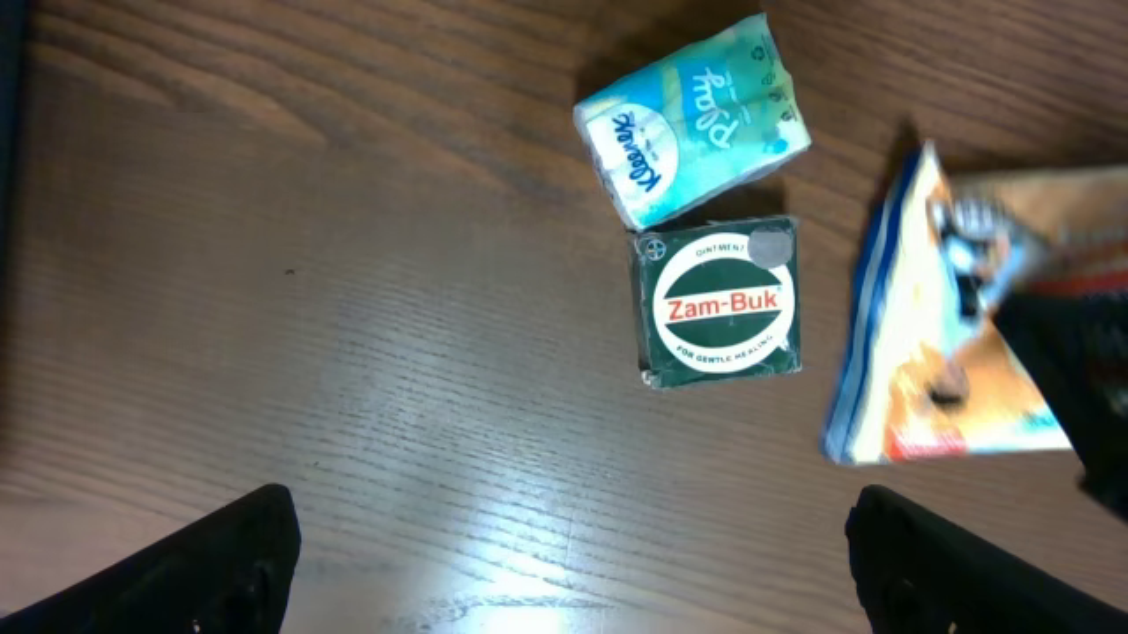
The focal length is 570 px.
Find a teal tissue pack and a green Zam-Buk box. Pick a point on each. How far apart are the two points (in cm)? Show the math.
Teal tissue pack: at (691, 125), depth ≈ 20.2 cm
Green Zam-Buk box: at (714, 273), depth ≈ 22.2 cm
Gap in the image plane ≈ 5.2 cm
Depth gap = 22.2 − 20.2 = 2.0 cm
Straight-line distance = √(gap in the image plane² + depth gap²) = √(5.2² + 2.0²) = 5.6 cm
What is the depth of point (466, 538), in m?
0.266
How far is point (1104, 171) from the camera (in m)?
0.243
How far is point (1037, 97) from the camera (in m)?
0.236
